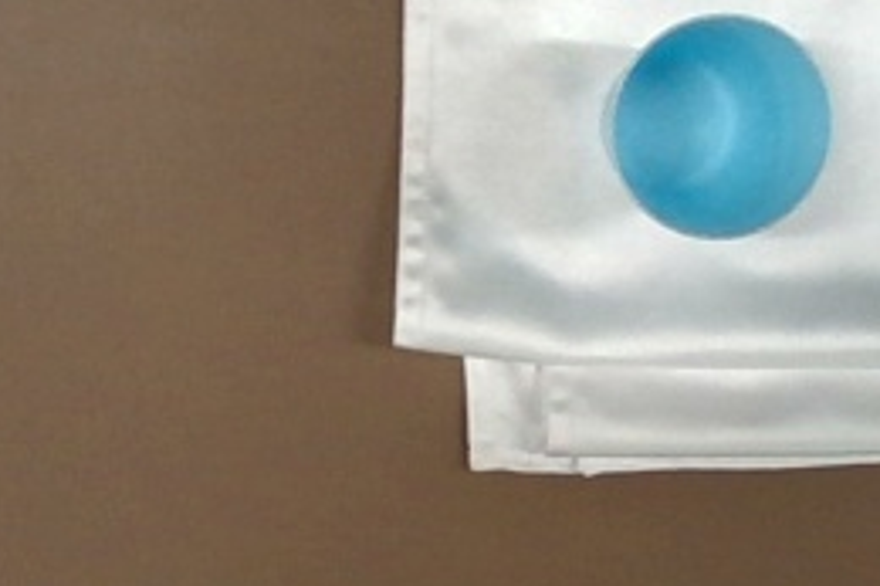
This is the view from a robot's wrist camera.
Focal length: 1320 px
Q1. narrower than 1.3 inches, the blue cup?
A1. no

